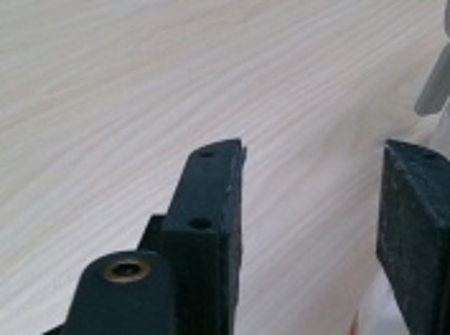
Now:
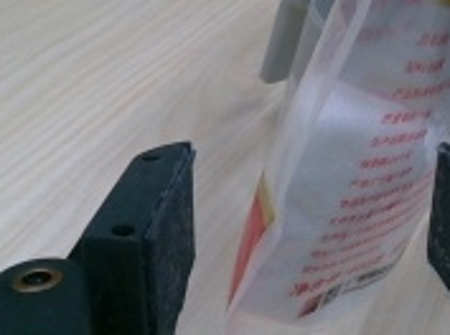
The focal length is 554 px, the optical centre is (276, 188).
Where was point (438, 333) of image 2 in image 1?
out of view
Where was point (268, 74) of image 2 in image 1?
[420, 107]
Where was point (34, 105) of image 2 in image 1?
[224, 111]
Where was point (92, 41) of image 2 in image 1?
[271, 63]
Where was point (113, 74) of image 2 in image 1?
[286, 93]
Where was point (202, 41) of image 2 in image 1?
[362, 71]
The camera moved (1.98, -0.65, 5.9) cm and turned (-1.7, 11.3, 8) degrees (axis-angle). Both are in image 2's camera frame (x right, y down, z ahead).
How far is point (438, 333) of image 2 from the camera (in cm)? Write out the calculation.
In image 1: out of view, so can't triangulate
Depth by eye ≈ 27.2 cm
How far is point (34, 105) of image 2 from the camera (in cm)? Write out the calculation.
In image 1: (224, 111)
Lens distortion: small
Without the rotation = (224, 111) rotated by (1.7, -11.3, -8) degrees = (98, 107)
Shift in x = 98 - 34 = 64 px
Pixels from centre = 98 - 276 = -178 px
Depth = (focal length · move right - pixels from centre · move ahead) / shift = (554 · 1.98 - (-178) · 5.9) / 64 = (1096.92 - (-1050.2)) / 64 = 2147.12 / 64 = 33.5 cm
